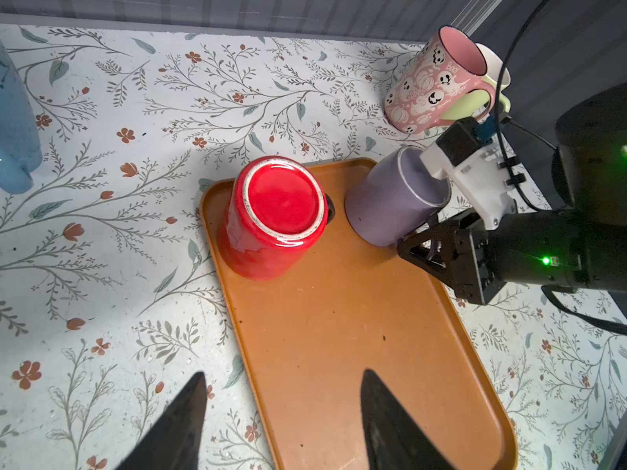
<question>To carry something from the red mug @ x=273, y=216 over to the purple mug @ x=393, y=201, which direction in the camera image does the arm travel, left or right?
(a) right (b) left</question>
<answer>a</answer>
<question>If you number the objects in this photo along a horizontal line so that the purple mug @ x=393, y=201 gets a smaller number than the red mug @ x=273, y=216, do you start counting from the right or left?
(a) left (b) right</question>
<answer>b</answer>
